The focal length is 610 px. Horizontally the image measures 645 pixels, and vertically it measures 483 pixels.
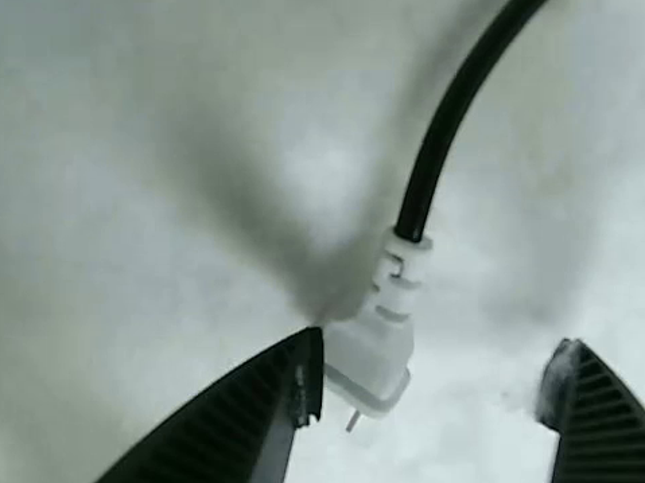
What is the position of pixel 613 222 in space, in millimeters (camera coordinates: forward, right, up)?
(104, 51, 3)

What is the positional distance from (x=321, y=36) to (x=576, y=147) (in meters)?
0.045

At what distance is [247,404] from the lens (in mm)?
106

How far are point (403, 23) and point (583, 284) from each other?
0.192 ft

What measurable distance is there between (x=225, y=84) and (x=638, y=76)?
6.6 cm

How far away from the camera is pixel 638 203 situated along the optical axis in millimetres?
102

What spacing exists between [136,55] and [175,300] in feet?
0.172

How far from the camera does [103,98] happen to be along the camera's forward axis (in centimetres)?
11.1

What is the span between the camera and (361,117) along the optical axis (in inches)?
4.07

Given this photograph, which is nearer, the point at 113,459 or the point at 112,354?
the point at 112,354

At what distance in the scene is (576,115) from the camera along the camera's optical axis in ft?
0.315

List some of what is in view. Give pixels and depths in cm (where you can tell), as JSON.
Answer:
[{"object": "two-prong plug", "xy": [369, 346], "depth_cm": 11.9}, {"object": "prong", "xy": [352, 420]}]

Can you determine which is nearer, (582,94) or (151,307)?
(582,94)

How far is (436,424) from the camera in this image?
140 mm

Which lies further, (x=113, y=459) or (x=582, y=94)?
(x=113, y=459)

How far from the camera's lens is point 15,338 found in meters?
0.151

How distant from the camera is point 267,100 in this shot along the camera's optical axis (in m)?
0.105

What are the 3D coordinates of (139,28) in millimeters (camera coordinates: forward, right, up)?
(103, -30, 34)
